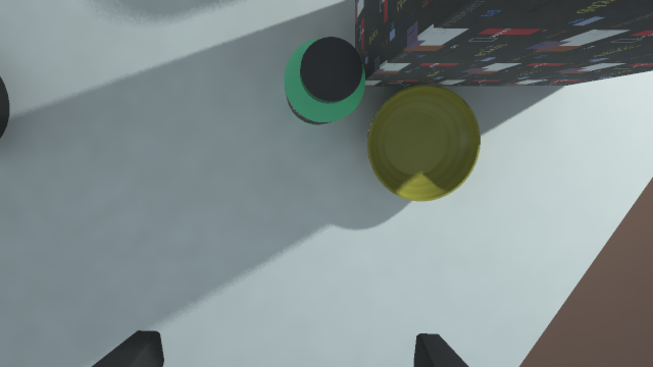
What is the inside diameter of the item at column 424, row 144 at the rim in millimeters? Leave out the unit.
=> 87
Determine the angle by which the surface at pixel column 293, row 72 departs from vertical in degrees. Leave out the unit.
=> 25
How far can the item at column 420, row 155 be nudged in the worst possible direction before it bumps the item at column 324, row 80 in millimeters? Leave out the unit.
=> 22
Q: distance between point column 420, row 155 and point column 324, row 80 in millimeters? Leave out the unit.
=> 151
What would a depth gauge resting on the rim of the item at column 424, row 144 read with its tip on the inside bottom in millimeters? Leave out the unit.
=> 20
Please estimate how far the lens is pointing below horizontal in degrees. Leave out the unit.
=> 80
